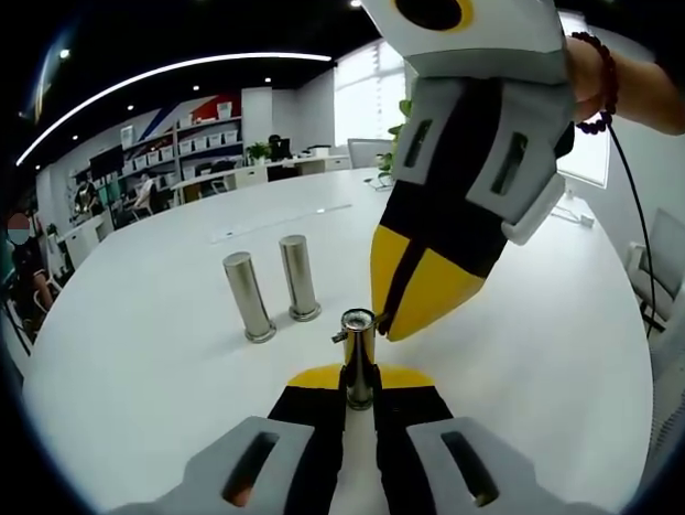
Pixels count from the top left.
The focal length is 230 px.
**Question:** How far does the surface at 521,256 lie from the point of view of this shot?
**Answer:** 25.2 centimeters

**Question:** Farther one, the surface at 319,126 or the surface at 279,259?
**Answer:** The surface at 319,126

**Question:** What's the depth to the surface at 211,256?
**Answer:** 29.8 centimeters

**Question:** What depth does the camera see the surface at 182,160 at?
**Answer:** 385.2 centimeters

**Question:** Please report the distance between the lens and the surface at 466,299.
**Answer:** 7.4 centimeters

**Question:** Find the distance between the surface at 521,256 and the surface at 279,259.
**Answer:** 32.3 centimeters

